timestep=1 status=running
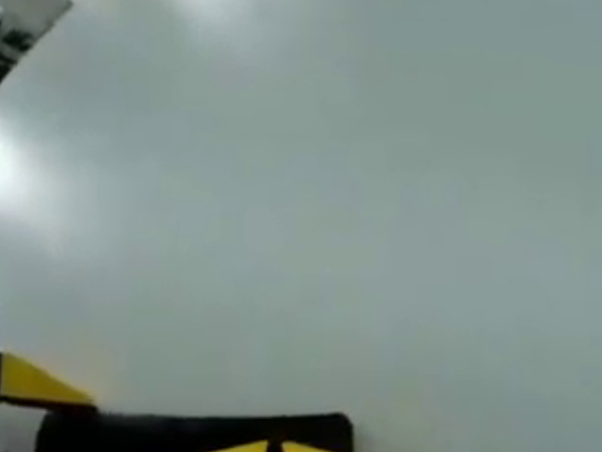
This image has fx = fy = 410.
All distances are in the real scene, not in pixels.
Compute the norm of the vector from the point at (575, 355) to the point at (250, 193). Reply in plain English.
About 0.164 m apart.
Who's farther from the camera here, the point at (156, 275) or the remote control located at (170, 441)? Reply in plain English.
The point at (156, 275) sits farther back.
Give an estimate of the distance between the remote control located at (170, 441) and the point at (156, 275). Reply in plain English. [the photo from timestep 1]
Straight line: 0.090 m.
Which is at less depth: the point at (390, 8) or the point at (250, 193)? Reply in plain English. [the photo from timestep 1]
The point at (250, 193) is closer to the camera.
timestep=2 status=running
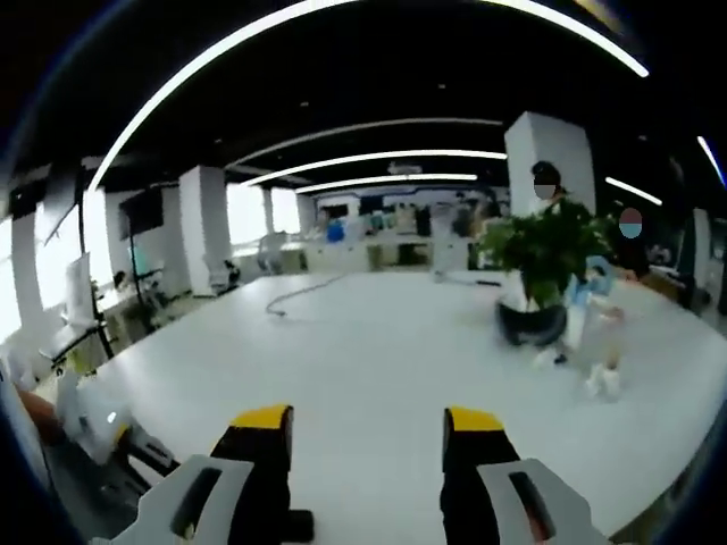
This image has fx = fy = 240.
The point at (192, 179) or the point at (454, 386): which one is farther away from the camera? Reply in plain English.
The point at (192, 179) lies farther out.
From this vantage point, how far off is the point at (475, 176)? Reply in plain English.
4.746 m from the camera.
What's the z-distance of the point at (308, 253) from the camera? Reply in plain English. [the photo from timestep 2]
That's 3.018 m.
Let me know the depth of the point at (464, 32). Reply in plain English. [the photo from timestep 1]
I'd say 0.221 m.
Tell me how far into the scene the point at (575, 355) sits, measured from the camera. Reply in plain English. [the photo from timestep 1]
I'd say 0.116 m.
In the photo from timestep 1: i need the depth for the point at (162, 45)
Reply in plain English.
The point at (162, 45) sits about 0.355 m away.
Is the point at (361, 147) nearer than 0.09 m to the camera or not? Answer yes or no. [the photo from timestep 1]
No
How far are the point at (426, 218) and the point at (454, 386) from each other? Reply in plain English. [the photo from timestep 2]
It comes to 3.405 m.
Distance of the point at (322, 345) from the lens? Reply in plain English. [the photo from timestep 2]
Maybe 0.532 m.
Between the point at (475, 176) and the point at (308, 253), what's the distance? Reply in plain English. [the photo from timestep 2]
The distance is about 4.370 m.
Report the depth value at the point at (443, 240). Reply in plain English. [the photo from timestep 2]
The camera is 2.773 m from the point at (443, 240).
